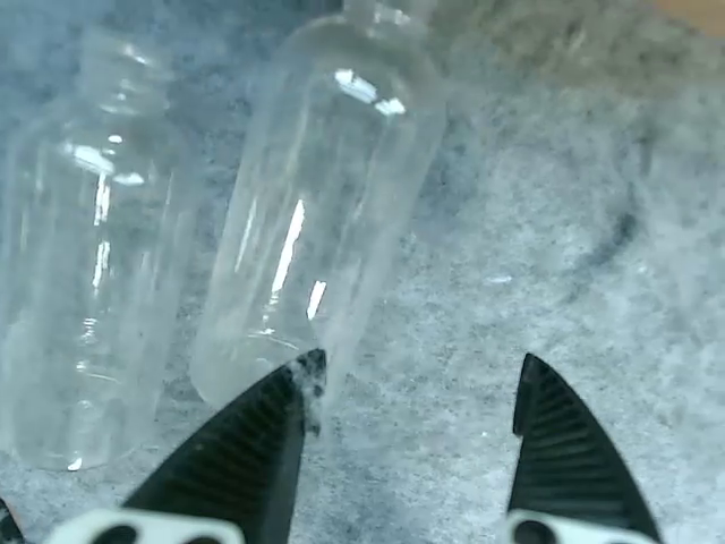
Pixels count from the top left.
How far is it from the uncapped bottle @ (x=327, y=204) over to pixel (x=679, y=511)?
17.0 centimetres.

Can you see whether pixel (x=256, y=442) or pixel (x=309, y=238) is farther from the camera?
Pixel (x=309, y=238).

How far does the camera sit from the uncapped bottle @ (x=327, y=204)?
14.6 centimetres.

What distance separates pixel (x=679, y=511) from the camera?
18.8 centimetres.

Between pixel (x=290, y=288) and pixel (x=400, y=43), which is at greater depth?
Pixel (x=290, y=288).

